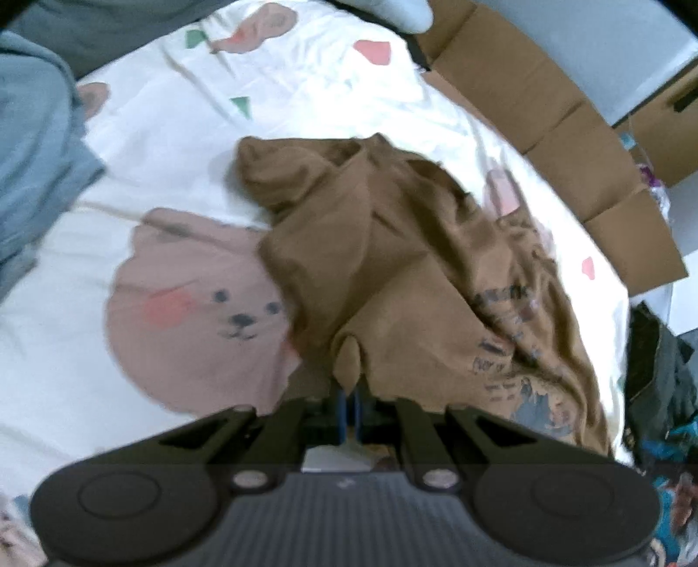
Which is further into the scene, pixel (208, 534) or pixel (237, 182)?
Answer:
pixel (237, 182)
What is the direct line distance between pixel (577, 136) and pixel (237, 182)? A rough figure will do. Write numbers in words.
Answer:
six hundred sixty-three millimetres
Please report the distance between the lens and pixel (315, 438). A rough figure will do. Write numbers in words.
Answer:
ninety millimetres
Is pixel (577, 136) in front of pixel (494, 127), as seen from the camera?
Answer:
yes
